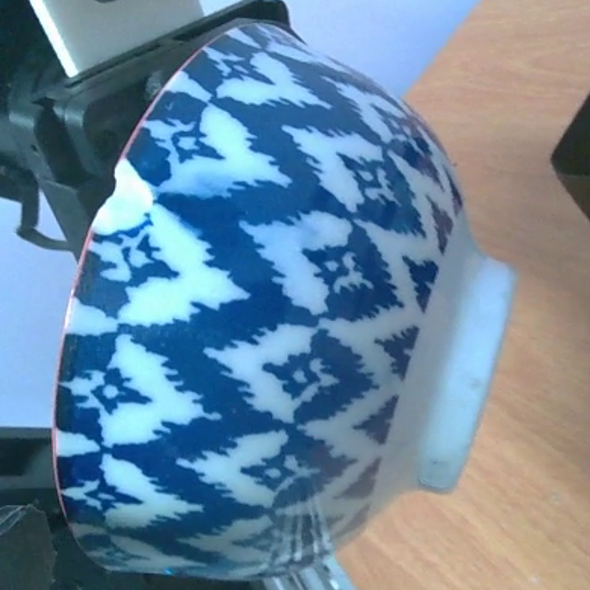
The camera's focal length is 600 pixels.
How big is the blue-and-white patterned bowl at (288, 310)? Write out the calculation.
True span ~ 9.1 cm
Edge pixels: (211, 577), (356, 72)
Apparent span = sqrt((356 - 211)**2 + (577 - 72)**2) = 525 px
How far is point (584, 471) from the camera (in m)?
0.245
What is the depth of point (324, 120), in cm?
9.0
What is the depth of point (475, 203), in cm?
39.3
